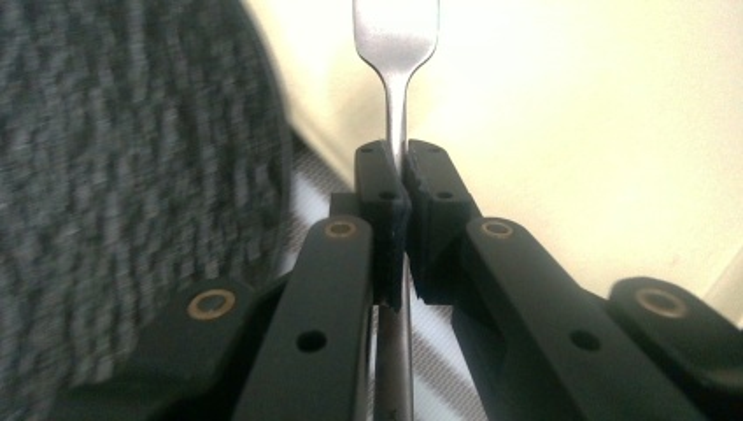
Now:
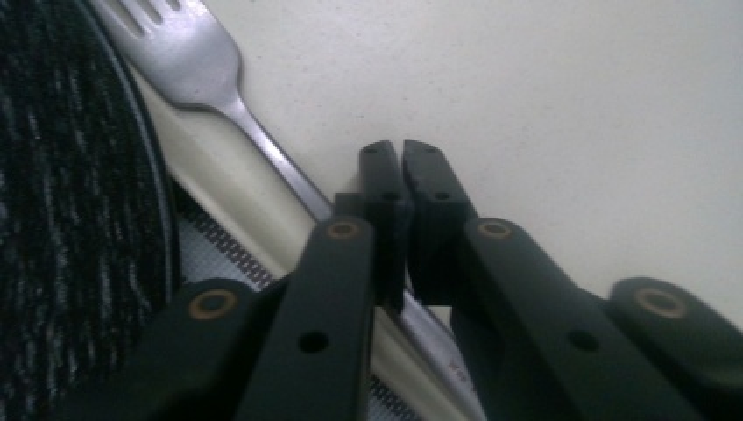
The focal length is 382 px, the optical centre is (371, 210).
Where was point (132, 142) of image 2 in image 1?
[265, 86]
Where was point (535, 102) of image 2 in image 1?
[535, 74]
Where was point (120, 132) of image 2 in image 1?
[257, 79]
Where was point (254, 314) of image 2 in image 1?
on the gripper
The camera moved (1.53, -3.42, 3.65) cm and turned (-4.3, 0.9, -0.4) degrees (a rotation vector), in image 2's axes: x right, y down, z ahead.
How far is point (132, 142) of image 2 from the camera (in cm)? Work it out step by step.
Match in image 1: (265, 86)
Lens distortion: small
Without the rotation = (265, 86) rotated by (4.3, -0.9, 0.4) degrees = (256, 52)
Shift in x = 256 - 132 = 124 px
Pixels from centre = 256 - 371 = -115 px
Depth = (focal length * move right - pixels from centre * move ahead) / shift = (382 * 1.53 - (-115) * 3.65) / 124 = (584.46 - (-419.75)) / 124 = 1004.21 / 124 = 8.1 cm
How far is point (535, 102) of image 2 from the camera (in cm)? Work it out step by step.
Match in image 1: (535, 74)
Lens distortion: small
Without the rotation = (535, 74) rotated by (4.3, -0.9, 0.4) degrees = (534, 43)
Shift in y = 43 - 102 = -59 px
Pixels from centre = 43 - 210 = -167 px
Depth = (focal length * move down - pixels from centre * move ahead) / shift = (382 * (-3.42) - (-167) * 3.65) / (-59) = (-1306.44 - (-609.55)) / (-59) = -696.89 / (-59) = 11.8 cm
